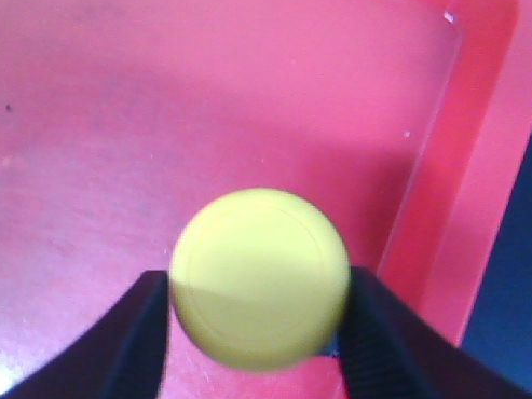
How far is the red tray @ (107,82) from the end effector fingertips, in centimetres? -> 13.1
